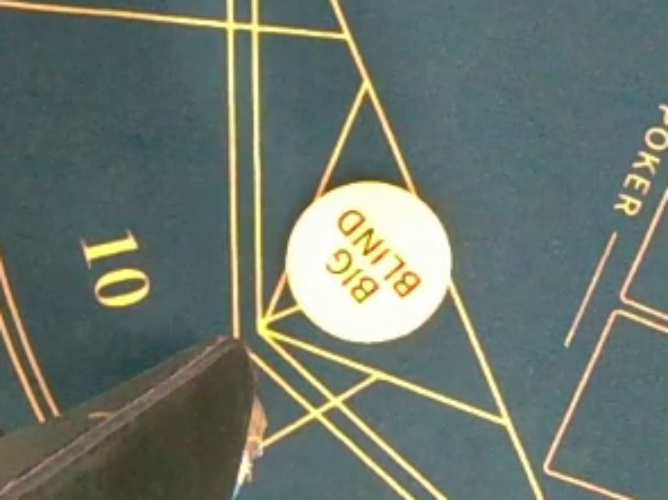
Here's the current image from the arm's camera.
### I want to know how far the spot at <103, 130> is from the spot at <329, 340>. I need it in cm. Round it. Use a full sentence.
The spot at <329, 340> lies at a distance from the spot at <103, 130> of about 9cm.

### I want to know how far the spot at <143, 458> is from the spot at <60, 222>. I need it in cm. Round it. Use a full sentence.
The spot at <60, 222> lies at a distance from the spot at <143, 458> of about 21cm.

### I want to know how far the spot at <392, 71> is from the spot at <87, 57>. I need it in cm. Round it. Use a full sentence.
The spot at <87, 57> lies at a distance from the spot at <392, 71> of about 9cm.

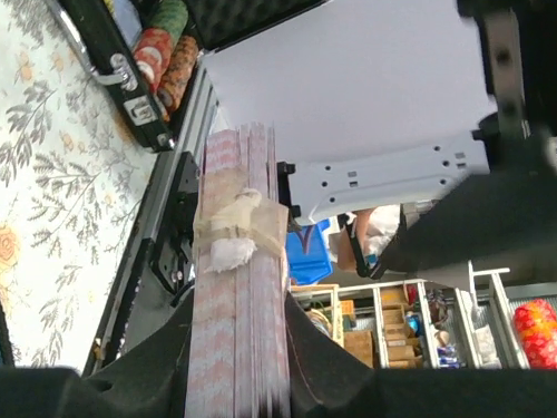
### I want to know how far the spot at <411, 180> is from the spot at <242, 84>. I need it in cm. Round it. Use a full sentence.
The spot at <242, 84> lies at a distance from the spot at <411, 180> of about 42cm.

### I want to know how far the spot at <120, 7> is from the spot at <182, 348>. I need it in cm. Round it. Use a full sentence.
The spot at <182, 348> lies at a distance from the spot at <120, 7> of about 45cm.

### I want to know how far the spot at <56, 243> is from the spot at <164, 17>. I need it in cm. Round it. Use a full sentence.
The spot at <164, 17> lies at a distance from the spot at <56, 243> of about 31cm.

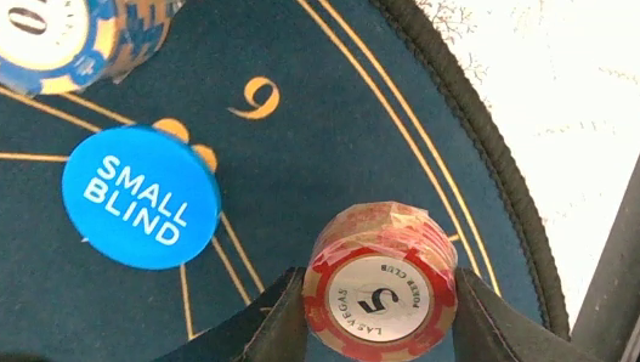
### I want to know how far the spot at <41, 242> is from the spot at <548, 28>. I need it in cm. Round it. Use a full sentence.
The spot at <548, 28> lies at a distance from the spot at <41, 242> of about 18cm.

### I want to know how far the spot at <91, 259> is from the spot at <188, 3>. I need it in cm. Round it. Use a full sentence.
The spot at <188, 3> lies at a distance from the spot at <91, 259> of about 10cm.

### I want to know how far the spot at <171, 332> is from the spot at <98, 236>. I need it in cm. Round it. Use a full sentence.
The spot at <98, 236> lies at a distance from the spot at <171, 332> of about 5cm.

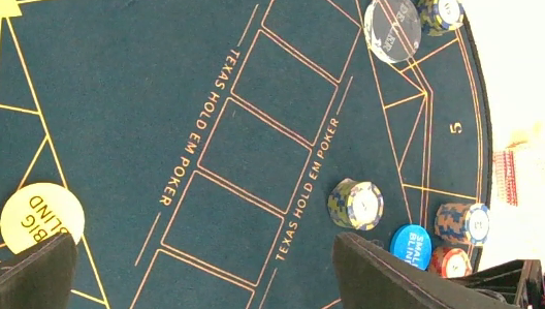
### I want to know how far the spot at <409, 176> is from the spot at <542, 161>. I need it in cm. Round it. Use a full sentence.
The spot at <542, 161> lies at a distance from the spot at <409, 176> of about 23cm.

### I want to know how far the spot at <97, 306> is from the spot at <523, 88>. I need it in cm. Round it. Use a full sentence.
The spot at <523, 88> lies at a distance from the spot at <97, 306> of about 52cm.

### I want to know how far the spot at <382, 105> is from the spot at <252, 71>. I need it in cm. Round it. Use a full sentence.
The spot at <252, 71> lies at a distance from the spot at <382, 105> of about 14cm.

